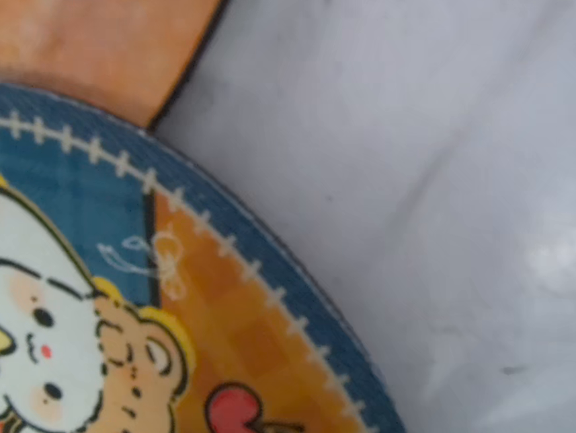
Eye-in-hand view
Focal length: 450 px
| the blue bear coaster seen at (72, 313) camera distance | 0.090 m |
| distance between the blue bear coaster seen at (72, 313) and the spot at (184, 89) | 0.047 m |
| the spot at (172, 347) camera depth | 0.086 m |
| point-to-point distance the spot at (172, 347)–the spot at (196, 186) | 0.031 m |
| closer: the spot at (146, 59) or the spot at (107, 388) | the spot at (146, 59) |
